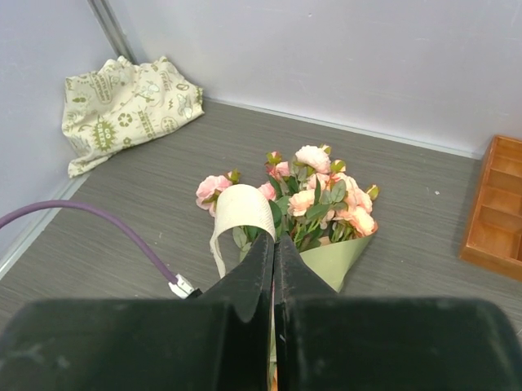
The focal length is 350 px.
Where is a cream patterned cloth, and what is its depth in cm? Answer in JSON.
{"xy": [131, 102], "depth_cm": 78.0}
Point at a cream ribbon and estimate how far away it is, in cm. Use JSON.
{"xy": [241, 204], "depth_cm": 15.7}
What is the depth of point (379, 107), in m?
0.72
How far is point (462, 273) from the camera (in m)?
0.57
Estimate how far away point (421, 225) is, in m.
0.63
